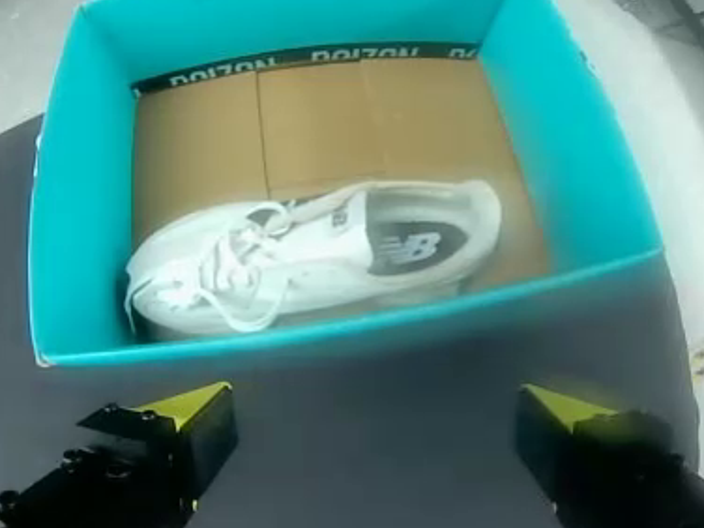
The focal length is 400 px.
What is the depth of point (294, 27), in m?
0.33
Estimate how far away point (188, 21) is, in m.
0.28
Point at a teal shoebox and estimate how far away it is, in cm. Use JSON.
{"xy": [328, 4], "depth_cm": 30.8}
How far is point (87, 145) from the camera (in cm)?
24.1
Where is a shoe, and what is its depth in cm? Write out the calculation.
Position in the image: (236, 266)
Opposite edges: (304, 204), (321, 307)
Apparent span = √((321 - 304)² + (307 - 204)²) = 104 px
Physical span ≈ 6.8 cm
Distance from the camera = focal length · physical span / apparent span = 400 · 6.8 / 104 = 26.2 cm
